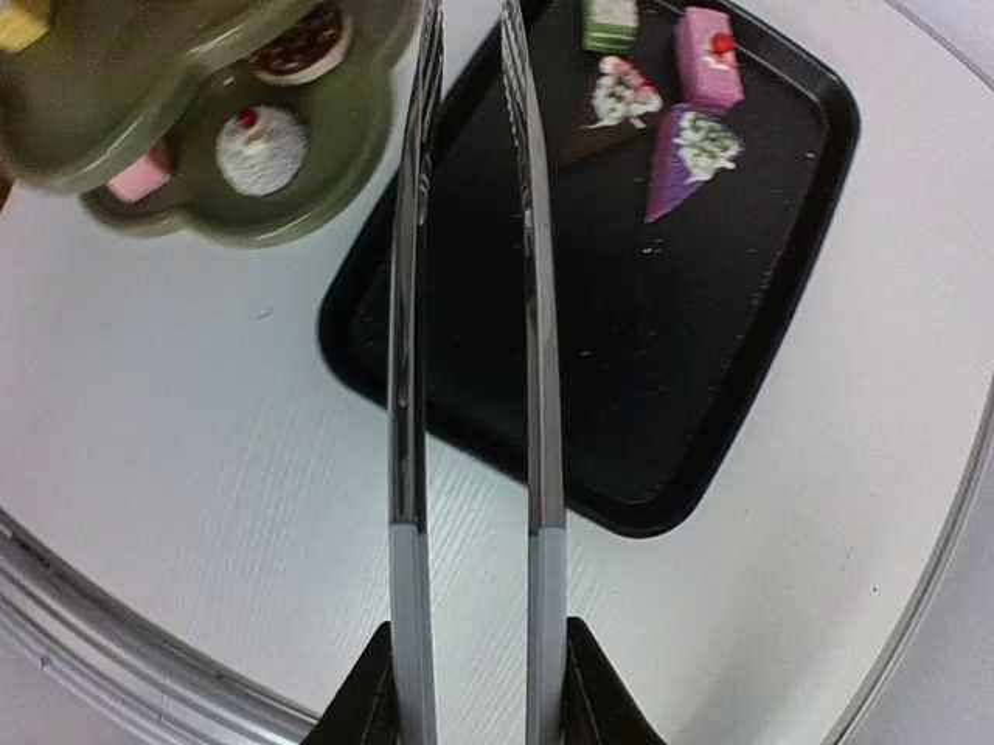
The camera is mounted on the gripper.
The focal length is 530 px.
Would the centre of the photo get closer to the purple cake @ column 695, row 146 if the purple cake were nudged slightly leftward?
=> Yes
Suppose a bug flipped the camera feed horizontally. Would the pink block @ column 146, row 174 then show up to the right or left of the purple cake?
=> Right
